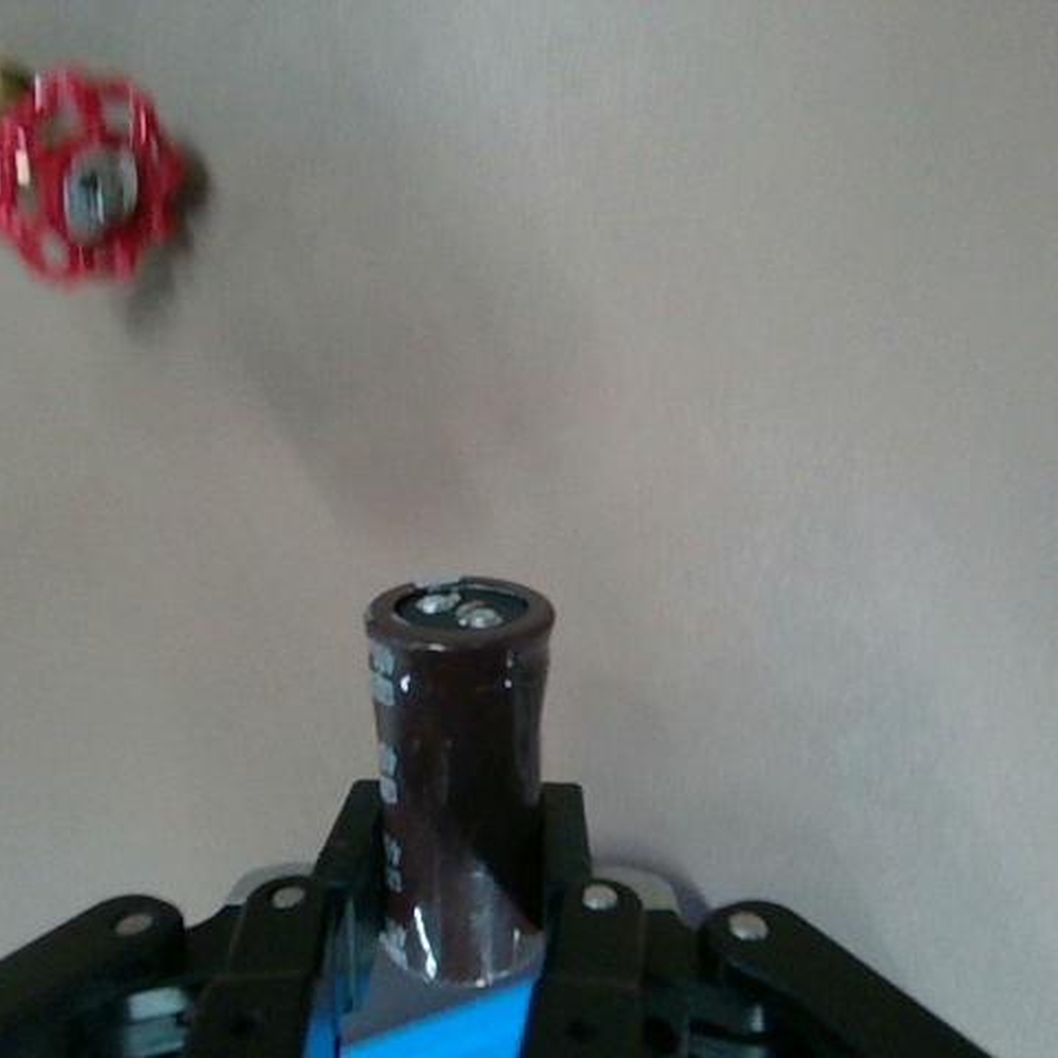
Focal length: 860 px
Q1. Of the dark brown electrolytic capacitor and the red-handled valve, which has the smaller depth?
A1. dark brown electrolytic capacitor

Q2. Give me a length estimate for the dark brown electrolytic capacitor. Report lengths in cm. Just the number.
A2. 7

